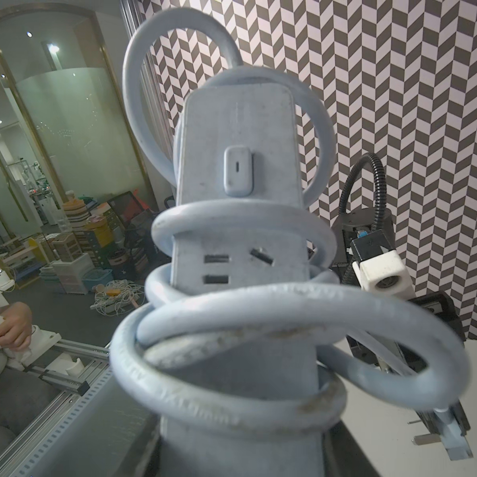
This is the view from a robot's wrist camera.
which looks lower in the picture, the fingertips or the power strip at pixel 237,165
The fingertips
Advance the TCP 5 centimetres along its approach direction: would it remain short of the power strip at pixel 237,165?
No
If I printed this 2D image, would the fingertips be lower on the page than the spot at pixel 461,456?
No
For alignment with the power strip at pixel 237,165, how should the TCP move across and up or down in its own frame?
0.2 centimetres to the right / 7.1 centimetres up
